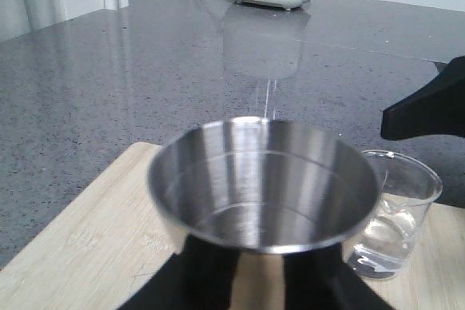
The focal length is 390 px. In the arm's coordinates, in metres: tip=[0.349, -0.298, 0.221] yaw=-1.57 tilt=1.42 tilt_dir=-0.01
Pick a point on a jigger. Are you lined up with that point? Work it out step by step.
Jigger: at (254, 193)
Going straight down, the gripper lands at: (254, 258)
Error right in the image: about -0.002 m
Error up in the image: about 0.001 m
Image right, in the arm's axes = (cos(yaw), sin(yaw)) = (cos(-1.57), sin(-1.57)) = (0.001, -1.000)
Image up, in the arm's axes = (-sin(yaw), cos(yaw)) = (1.000, 0.001)
Move = error right * image right + error up * image up = -0.002 * (0.001, -1.000) + 0.001 * (1.000, 0.001) = (0.001, 0.002) m
New position = tip + move = (0.349, -0.298) + (0.001, 0.002) = (0.350, -0.296) m
Length of the move = sqrt(0.001^2 + 0.002^2) = 0.002 m
Lined up (within 0.02 m)? 0.002 < 0.02, so yes
